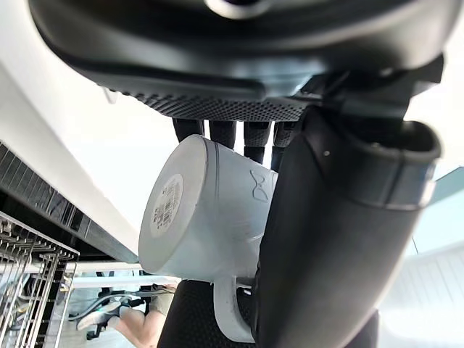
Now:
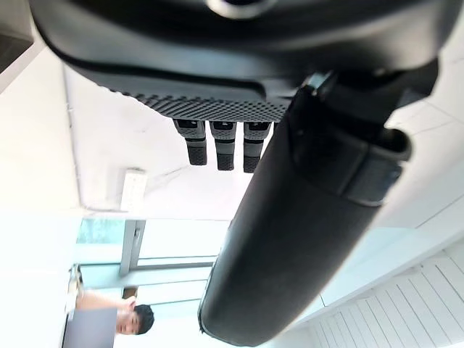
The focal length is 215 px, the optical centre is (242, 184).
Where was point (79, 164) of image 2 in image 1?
hidden
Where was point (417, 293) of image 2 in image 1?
out of view
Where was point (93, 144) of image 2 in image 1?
hidden
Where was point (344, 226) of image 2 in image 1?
on the gripper
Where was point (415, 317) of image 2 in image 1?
out of view
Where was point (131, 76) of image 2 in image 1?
on the gripper
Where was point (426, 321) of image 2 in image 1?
out of view
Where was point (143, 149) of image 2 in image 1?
hidden
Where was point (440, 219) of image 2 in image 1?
out of view
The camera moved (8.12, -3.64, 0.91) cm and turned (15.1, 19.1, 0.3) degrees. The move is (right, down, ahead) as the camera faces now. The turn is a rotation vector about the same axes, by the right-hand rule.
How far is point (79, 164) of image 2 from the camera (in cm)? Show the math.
Match in image 1: hidden, so can't triangulate
Depth by eye ≈ 72.5 cm
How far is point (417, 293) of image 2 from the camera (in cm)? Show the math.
Match in image 1: out of view, so can't triangulate
Depth by eye ≈ 150.8 cm
